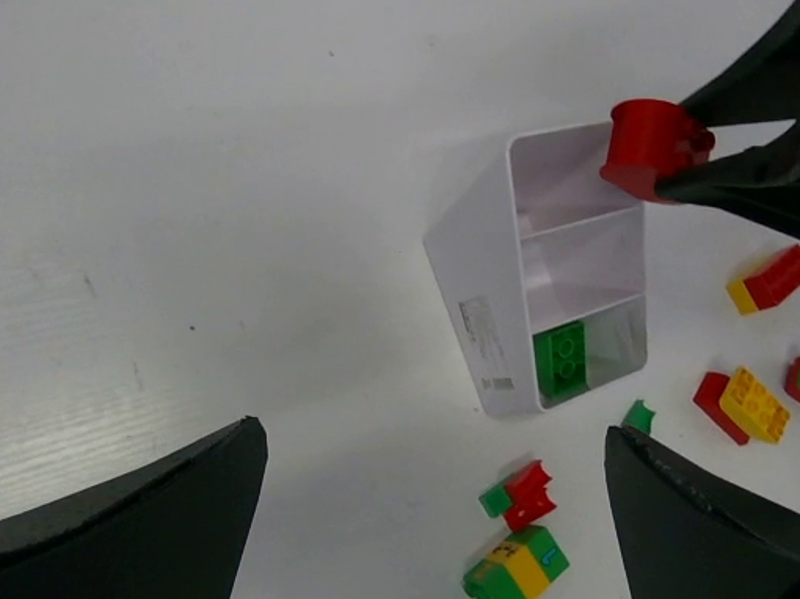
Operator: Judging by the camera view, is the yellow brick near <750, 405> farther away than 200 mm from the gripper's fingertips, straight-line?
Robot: Yes.
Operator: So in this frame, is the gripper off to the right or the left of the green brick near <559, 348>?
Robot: Left.
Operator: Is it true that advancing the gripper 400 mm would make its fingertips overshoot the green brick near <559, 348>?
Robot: Yes.
